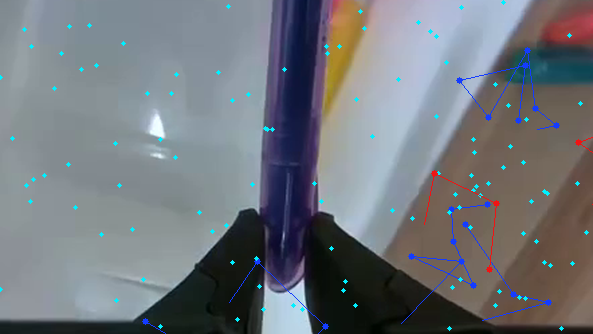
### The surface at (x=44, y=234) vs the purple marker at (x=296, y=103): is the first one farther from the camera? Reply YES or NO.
YES

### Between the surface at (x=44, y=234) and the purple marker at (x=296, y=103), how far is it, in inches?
7.3

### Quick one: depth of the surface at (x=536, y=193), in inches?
8.3

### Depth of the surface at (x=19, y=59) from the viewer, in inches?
7.0

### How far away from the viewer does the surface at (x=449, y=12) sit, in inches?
7.0

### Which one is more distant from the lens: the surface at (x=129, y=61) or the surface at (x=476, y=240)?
surface at (x=476, y=240)

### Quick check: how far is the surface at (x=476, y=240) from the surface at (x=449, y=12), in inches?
4.3

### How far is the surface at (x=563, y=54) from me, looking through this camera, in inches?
7.4

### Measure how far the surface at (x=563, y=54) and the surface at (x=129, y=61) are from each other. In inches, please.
7.1

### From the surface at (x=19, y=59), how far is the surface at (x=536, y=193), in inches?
9.5

